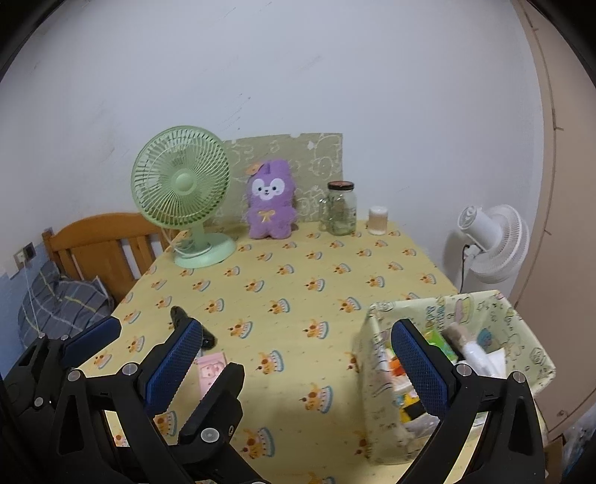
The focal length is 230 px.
<question>Suppose the lens is sharp at the distance of the purple plush toy. Is the green desk fan blurry from being in front of the focus or behind the focus?</question>
<answer>In front of the focus.</answer>
<question>Does the purple plush toy sit sideways between the green desk fan and the image's right edge?</question>
<answer>Yes.</answer>
<question>Which way would a fan aimed from the green desk fan at the purple plush toy push the air, right or left as seen by the camera?</question>
<answer>Right.</answer>
